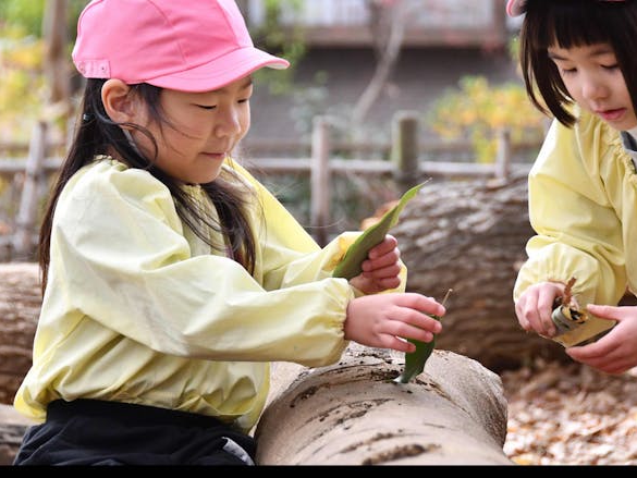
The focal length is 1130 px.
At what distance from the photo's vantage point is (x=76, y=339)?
2.37 metres

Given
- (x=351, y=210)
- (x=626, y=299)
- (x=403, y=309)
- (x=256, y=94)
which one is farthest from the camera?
(x=256, y=94)

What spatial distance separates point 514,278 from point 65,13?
7.64 meters

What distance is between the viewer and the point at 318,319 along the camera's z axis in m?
2.17

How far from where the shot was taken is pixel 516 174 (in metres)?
5.74

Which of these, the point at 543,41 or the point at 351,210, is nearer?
the point at 543,41

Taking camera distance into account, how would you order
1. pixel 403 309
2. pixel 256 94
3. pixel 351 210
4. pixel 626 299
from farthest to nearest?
pixel 256 94 → pixel 351 210 → pixel 626 299 → pixel 403 309

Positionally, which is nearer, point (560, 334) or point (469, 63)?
point (560, 334)

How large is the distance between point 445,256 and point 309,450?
350 centimetres

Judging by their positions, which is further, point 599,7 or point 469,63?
point 469,63

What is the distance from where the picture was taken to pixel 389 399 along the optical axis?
7.54 ft

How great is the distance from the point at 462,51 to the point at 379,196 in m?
6.88

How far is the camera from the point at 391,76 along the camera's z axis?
1559 centimetres

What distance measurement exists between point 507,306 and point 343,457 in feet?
12.4

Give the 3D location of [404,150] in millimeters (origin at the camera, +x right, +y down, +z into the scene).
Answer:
(637, -653, 8336)

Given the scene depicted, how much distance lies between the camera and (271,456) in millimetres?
2305

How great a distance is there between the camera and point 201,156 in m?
2.48

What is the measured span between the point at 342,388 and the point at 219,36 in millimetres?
814

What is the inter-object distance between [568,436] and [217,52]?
2912 mm

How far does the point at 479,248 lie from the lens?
18.1 ft

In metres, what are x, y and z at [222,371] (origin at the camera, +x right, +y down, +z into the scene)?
(-0.21, 0.29, 2.44)

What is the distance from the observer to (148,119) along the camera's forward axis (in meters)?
2.46

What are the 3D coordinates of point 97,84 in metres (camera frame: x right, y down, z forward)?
(-0.49, -0.34, 2.53)
